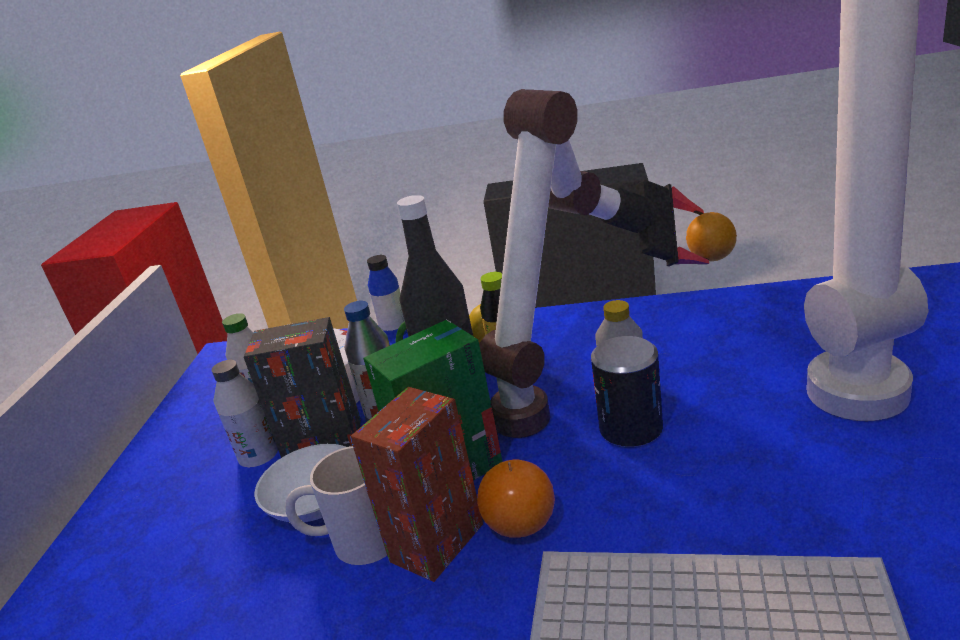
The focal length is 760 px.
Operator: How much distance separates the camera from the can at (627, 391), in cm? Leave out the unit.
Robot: 82.7
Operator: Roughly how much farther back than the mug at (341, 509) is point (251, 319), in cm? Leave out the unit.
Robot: 237.4
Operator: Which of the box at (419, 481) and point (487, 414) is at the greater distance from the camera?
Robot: point (487, 414)
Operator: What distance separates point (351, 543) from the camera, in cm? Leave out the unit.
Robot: 76.7
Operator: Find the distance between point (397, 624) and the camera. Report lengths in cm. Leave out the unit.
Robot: 70.7
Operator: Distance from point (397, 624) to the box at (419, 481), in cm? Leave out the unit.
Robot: 13.7
